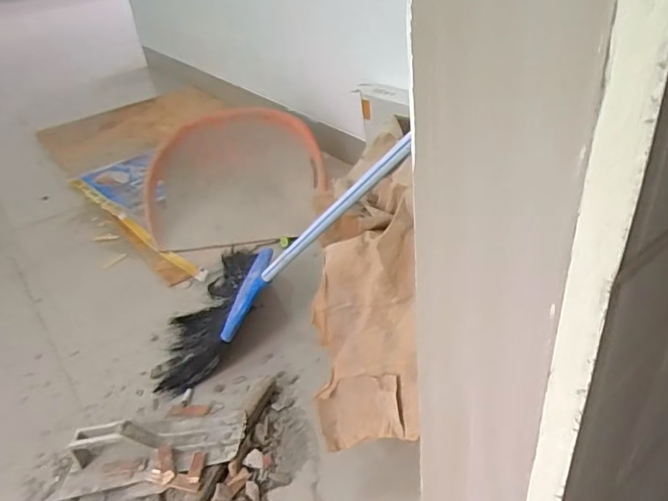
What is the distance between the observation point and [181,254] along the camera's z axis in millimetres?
1095

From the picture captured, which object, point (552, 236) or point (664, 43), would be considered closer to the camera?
point (664, 43)

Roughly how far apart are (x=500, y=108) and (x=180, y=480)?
2.069ft

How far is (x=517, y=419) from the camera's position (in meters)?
0.281

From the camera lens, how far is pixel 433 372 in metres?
0.333

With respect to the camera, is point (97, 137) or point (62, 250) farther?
point (97, 137)

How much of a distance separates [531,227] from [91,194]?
1259mm

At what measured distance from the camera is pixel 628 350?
24.7 cm

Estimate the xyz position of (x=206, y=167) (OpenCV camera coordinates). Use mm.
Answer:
(-298, -195, 1280)

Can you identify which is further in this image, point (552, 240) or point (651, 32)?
point (552, 240)

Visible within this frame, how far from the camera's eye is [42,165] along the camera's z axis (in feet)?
4.574

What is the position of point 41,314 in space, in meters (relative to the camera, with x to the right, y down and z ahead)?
(-0.508, 0.112, 0.968)

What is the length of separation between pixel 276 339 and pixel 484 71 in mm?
742

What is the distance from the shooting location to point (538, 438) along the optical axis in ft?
0.900

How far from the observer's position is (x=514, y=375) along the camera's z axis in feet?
0.875

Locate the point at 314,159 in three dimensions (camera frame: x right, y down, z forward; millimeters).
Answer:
(-44, -216, 1262)

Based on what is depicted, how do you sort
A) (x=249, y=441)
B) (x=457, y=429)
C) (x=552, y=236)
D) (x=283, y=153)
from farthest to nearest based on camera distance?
(x=283, y=153)
(x=249, y=441)
(x=457, y=429)
(x=552, y=236)

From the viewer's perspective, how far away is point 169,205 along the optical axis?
1214 millimetres

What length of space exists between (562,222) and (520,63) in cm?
6.3

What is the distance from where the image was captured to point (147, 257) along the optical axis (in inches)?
43.55

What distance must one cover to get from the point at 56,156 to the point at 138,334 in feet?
2.336

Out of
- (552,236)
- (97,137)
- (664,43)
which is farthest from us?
(97,137)

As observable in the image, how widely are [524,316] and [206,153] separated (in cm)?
114.5
